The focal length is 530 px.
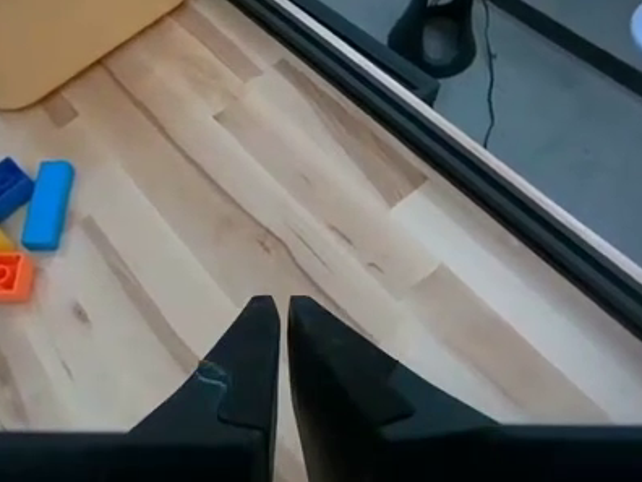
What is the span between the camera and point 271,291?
37.6 cm

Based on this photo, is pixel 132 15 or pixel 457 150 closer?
pixel 457 150

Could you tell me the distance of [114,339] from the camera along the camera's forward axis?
0.357 m

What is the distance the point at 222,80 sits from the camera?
0.462 meters

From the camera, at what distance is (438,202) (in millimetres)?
409

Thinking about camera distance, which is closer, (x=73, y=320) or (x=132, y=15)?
(x=73, y=320)

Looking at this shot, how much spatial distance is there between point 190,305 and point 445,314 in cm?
17.5

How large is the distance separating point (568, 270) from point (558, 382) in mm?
76

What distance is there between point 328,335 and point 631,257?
4.681ft

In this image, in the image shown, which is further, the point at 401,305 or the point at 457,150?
the point at 457,150

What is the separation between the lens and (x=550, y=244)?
0.383 metres

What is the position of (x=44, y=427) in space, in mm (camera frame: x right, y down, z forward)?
(-184, 125, 330)

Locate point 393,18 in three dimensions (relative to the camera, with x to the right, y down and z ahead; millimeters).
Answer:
(218, -692, 1680)

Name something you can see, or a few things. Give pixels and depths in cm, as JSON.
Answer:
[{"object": "yellow bin", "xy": [25, 4], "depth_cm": 36.5}]

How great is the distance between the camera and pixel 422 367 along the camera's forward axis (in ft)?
1.166

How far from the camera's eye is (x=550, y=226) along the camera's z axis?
0.387 metres

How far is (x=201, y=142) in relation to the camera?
0.433 meters

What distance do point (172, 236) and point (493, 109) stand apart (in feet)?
4.323
